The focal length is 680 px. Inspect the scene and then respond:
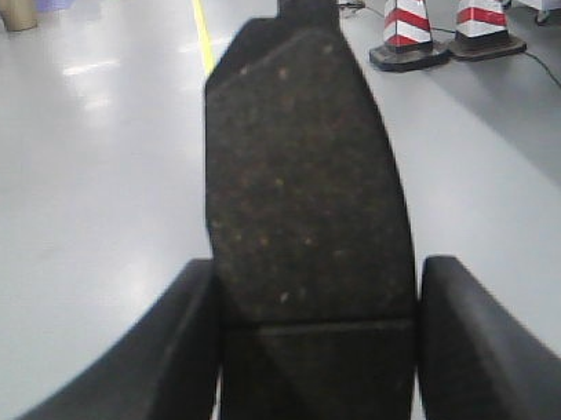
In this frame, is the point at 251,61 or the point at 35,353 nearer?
the point at 251,61

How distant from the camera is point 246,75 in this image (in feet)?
0.40

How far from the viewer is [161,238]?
2.15m

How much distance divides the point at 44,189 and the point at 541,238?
1.78m

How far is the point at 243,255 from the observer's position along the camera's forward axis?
0.12 meters

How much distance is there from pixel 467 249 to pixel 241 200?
181.4cm

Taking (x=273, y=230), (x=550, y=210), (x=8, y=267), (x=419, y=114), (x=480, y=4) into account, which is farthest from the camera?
(x=480, y=4)

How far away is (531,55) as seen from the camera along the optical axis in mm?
3103

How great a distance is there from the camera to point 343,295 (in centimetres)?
11.8

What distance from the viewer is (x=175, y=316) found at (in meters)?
0.11

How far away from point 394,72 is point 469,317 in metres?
3.20

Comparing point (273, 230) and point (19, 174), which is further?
point (19, 174)

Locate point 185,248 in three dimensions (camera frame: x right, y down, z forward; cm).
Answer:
(-28.1, 11.2, 206.9)

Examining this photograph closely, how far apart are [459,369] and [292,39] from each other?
0.06 meters

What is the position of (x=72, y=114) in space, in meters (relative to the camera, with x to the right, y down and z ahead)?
(-1.003, -0.463, 3.332)

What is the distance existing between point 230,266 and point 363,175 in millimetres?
28

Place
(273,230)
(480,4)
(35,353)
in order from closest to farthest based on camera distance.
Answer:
1. (273,230)
2. (35,353)
3. (480,4)

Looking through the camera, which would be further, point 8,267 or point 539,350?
point 8,267

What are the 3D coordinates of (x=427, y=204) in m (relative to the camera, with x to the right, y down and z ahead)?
(0.457, -0.016, 2.091)

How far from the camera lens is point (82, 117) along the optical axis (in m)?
3.27

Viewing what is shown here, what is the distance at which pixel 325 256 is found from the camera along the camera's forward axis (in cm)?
11.8

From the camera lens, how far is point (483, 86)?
113.33 inches

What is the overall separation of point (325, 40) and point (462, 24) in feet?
11.09
